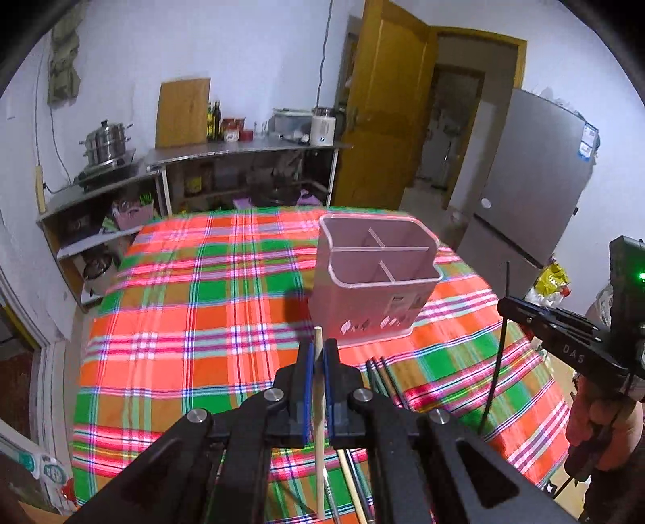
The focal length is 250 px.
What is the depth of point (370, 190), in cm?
188.9
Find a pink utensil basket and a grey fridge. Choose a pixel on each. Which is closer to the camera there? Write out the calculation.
Pink utensil basket: at (377, 273), depth ≈ 30.6 cm
Grey fridge: at (523, 188), depth ≈ 81.5 cm
Depths: 30.6 < 81.5
Closer: pink utensil basket
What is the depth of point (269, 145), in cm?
120.0
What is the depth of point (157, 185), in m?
0.928
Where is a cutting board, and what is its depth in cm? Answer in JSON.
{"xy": [182, 110], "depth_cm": 104.0}
